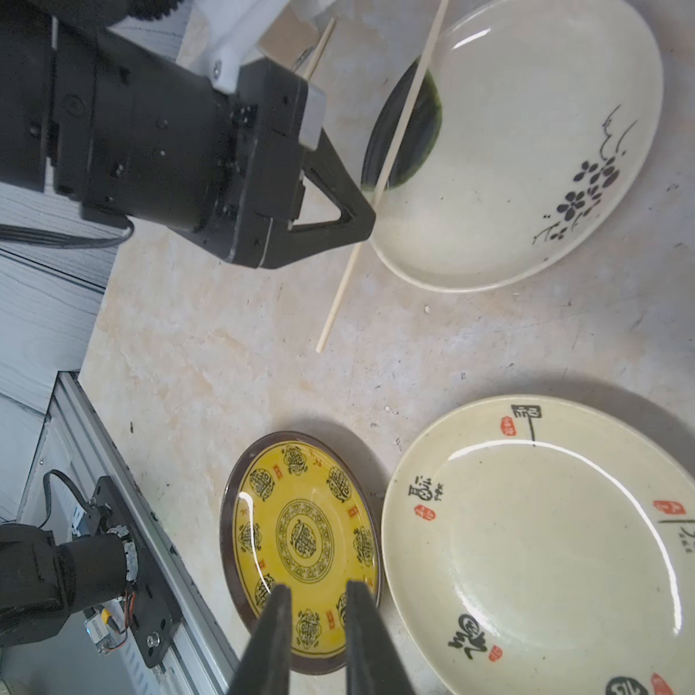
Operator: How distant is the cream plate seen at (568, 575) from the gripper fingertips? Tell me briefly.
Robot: About 0.156 m.
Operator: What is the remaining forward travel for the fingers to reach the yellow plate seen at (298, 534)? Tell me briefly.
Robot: 0.145 m from the fingertips.
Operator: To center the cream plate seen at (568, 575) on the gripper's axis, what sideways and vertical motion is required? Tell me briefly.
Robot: Shift 0.118 m right and 0.078 m down.
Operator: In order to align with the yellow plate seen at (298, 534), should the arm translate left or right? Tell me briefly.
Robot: Pretty sure it's left.
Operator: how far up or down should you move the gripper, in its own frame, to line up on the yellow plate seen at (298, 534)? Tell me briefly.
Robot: Move the gripper 0.143 m down.
